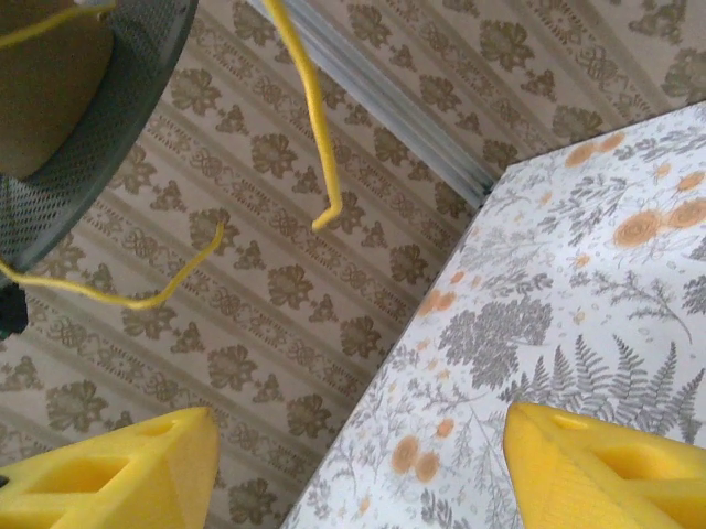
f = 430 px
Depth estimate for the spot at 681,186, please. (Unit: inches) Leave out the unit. 14.3
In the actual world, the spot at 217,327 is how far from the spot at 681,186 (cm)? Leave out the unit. 55.2
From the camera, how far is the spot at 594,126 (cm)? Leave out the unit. 51.1
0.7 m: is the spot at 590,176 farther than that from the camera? No.
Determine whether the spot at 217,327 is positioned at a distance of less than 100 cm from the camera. Yes.
